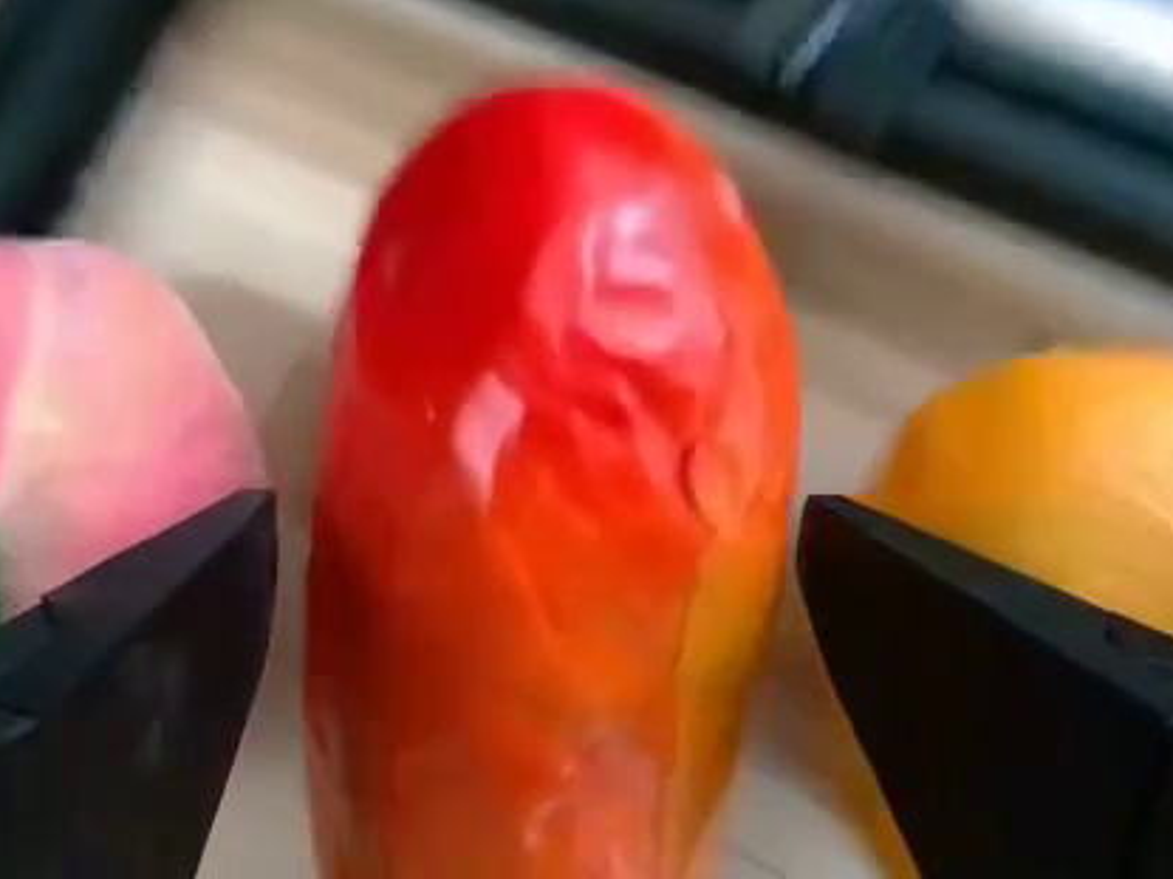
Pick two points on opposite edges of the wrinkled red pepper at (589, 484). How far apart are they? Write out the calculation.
Physical size ≈ 5.6 cm
Edges: (320, 478), (789, 490)
Size in pixels = √((789 - 320)² + (490 - 478)²) = 469 px
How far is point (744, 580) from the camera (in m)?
0.101
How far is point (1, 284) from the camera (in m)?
0.101
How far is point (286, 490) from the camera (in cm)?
14.5
